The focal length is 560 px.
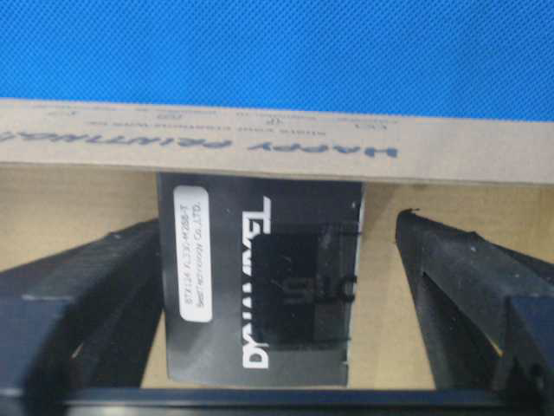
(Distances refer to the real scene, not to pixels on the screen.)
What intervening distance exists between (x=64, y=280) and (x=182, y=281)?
41 millimetres

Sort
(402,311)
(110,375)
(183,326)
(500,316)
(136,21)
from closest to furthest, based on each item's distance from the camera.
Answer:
(500,316), (110,375), (183,326), (136,21), (402,311)

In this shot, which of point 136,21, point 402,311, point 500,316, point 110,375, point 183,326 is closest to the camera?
point 500,316

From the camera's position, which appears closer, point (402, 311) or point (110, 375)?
point (110, 375)

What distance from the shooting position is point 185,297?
0.448ft

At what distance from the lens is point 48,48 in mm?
169

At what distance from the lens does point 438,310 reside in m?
0.134

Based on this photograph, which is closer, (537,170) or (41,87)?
(537,170)

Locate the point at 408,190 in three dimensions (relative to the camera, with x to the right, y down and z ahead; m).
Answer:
(0.043, -0.008, 0.182)

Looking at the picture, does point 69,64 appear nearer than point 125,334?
No

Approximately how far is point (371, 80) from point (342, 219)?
60 mm

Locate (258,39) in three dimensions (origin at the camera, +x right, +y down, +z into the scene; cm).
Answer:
(-0.4, -5.2, 16.6)

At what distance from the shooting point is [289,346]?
14.0 cm

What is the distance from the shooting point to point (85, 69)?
17.1 centimetres

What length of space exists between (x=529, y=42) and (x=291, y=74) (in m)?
0.070

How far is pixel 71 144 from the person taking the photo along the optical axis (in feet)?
0.410

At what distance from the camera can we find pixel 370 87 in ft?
0.559

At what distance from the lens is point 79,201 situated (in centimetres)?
18.6

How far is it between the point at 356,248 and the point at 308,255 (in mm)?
11

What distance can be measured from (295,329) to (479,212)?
82mm

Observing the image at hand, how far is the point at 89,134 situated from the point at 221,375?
6.8cm

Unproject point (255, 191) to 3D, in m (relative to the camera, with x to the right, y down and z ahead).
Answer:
(-0.004, -0.006, 0.127)

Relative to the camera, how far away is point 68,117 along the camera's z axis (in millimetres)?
151
